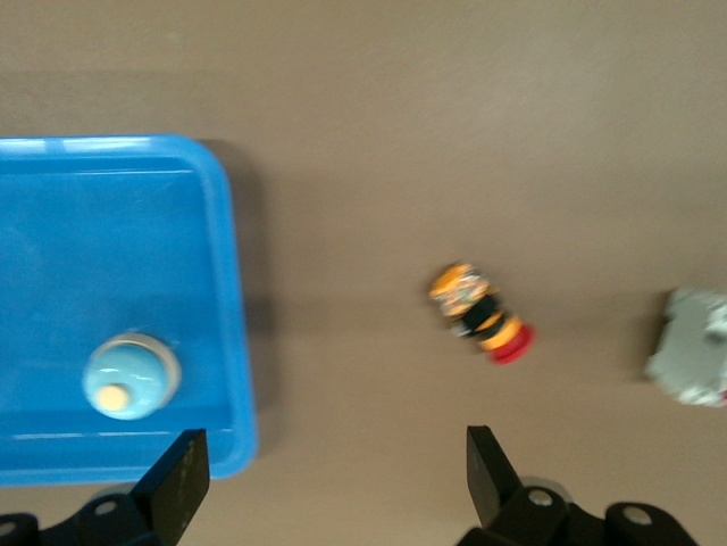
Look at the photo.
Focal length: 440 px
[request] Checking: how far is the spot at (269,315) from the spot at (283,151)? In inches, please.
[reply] 4.9
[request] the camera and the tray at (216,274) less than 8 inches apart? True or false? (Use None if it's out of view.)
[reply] false
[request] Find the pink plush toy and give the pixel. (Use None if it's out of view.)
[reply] None
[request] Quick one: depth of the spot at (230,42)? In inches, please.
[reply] 11.2
